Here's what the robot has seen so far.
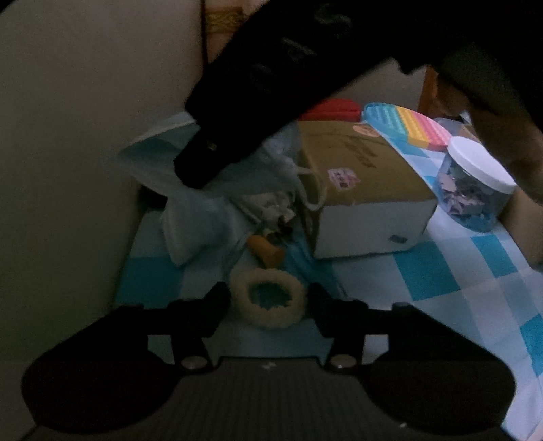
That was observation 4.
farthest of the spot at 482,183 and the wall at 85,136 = spot at 482,183
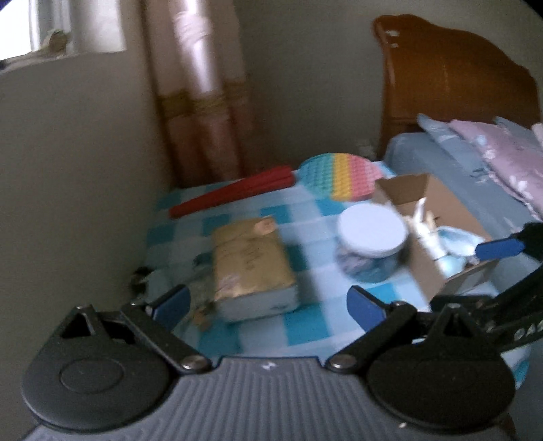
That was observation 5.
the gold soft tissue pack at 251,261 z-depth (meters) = 0.302
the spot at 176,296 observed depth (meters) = 0.111
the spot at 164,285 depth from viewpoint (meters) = 0.321
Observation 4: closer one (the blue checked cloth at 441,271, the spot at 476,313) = spot at 476,313
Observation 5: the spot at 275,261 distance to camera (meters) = 0.299
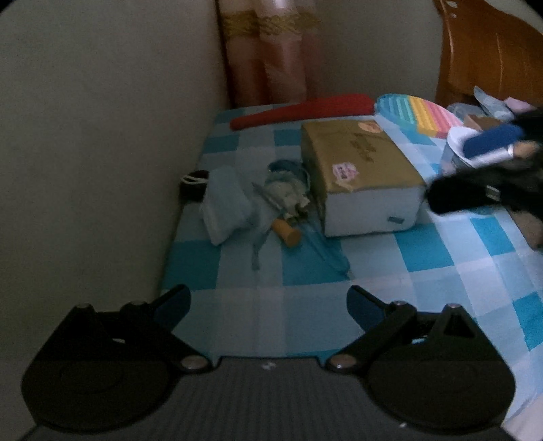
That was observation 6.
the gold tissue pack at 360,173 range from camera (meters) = 0.194
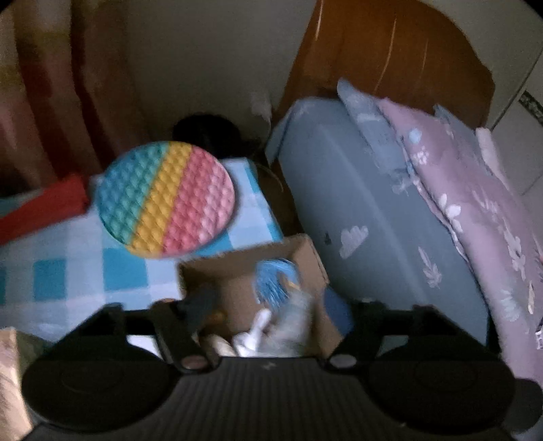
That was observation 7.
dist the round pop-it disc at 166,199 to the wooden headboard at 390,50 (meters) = 1.029
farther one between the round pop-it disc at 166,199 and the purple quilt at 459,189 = purple quilt
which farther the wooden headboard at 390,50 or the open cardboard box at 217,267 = wooden headboard
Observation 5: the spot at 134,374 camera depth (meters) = 0.048
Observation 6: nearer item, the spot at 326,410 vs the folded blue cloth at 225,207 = spot at 326,410
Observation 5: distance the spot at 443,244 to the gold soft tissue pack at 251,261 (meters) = 0.271
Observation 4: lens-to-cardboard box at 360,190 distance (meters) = 0.151
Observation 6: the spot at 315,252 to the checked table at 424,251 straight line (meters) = 0.106
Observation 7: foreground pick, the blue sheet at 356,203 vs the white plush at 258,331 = white plush
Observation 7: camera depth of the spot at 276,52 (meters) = 0.805
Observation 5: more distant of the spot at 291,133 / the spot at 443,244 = spot at 291,133
